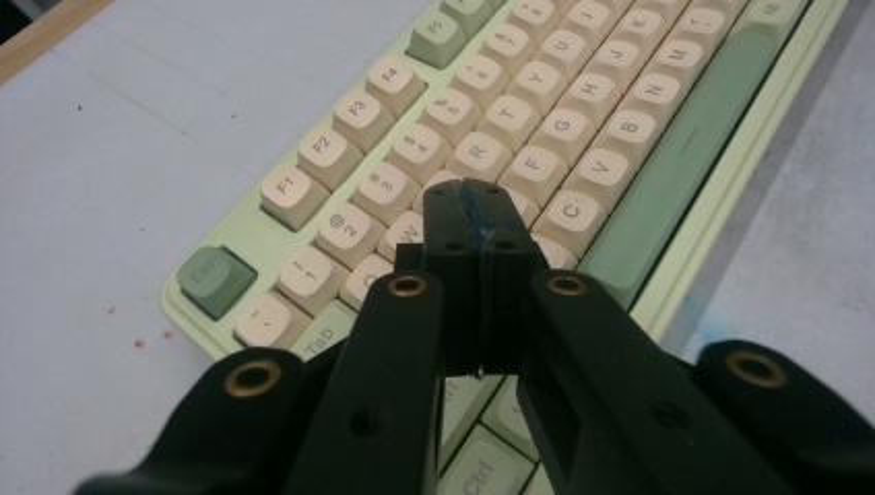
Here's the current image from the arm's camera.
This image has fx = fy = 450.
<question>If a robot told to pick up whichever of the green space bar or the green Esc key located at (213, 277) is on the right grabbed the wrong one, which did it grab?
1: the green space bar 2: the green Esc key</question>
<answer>2</answer>
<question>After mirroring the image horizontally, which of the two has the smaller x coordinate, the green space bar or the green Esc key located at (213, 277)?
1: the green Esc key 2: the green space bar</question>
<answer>2</answer>
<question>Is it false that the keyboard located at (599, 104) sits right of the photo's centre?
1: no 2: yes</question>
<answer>1</answer>
